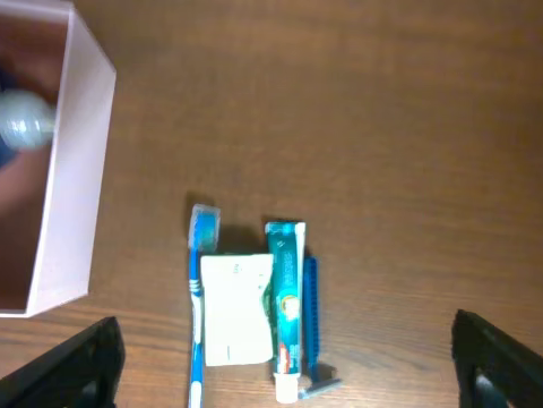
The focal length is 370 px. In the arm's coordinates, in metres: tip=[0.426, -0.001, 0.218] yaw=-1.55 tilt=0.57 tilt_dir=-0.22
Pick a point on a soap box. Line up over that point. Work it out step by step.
Soap box: pixel (14, 213)
Spot straight below the gripper: (236, 276)
Error right in the picture ≈ -0.180 m
Error up in the picture ≈ 0.048 m
Picture right, in the arm's axes = (cos(yaw), sin(yaw)) = (cos(-1.55), sin(-1.55)) = (0.021, -1.000)
Picture up, in the arm's axes = (-sin(yaw), cos(yaw)) = (1.000, 0.021)
Move = error right · picture right + error up · picture up = -0.180 · (0.021, -1.000) + 0.048 · (1.000, 0.021) = (0.044, 0.181) m
Goal = tip + move = (0.426, -0.001) + (0.044, 0.181) = (0.470, 0.180) m
Distance to move = √(0.044² + 0.181²) = 0.186 m
Lined up before moving (within 0.02 m)? 0.186 ≥ 0.02, so no
